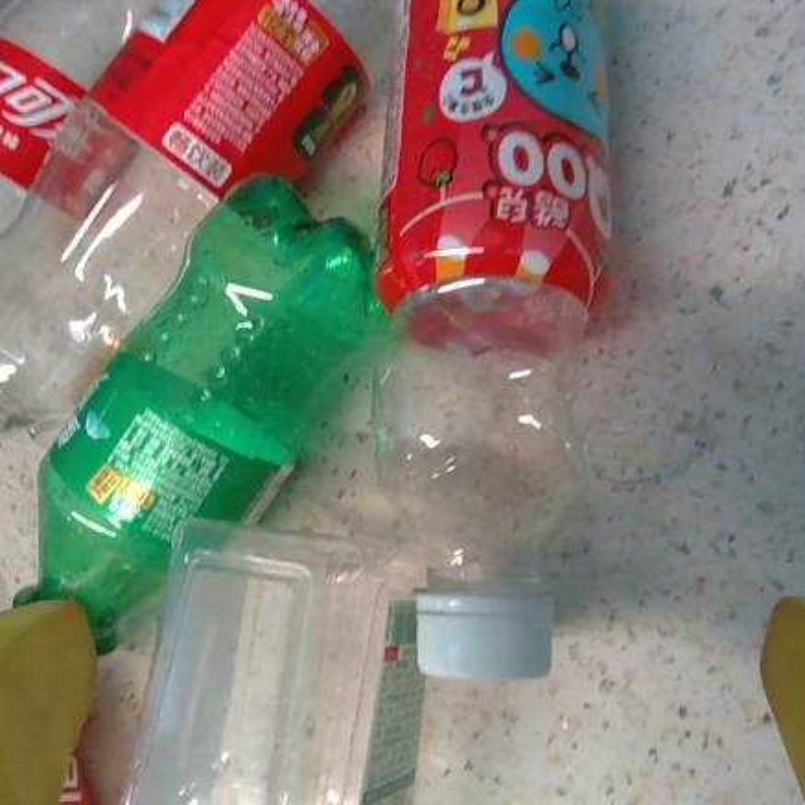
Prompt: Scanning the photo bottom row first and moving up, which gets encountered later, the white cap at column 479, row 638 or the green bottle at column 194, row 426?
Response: the green bottle

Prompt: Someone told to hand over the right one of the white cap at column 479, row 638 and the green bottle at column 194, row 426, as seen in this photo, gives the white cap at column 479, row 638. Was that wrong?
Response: no

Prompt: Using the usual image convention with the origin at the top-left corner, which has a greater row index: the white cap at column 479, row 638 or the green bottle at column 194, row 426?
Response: the white cap

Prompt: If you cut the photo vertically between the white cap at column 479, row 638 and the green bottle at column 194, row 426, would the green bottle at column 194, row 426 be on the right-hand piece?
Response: no

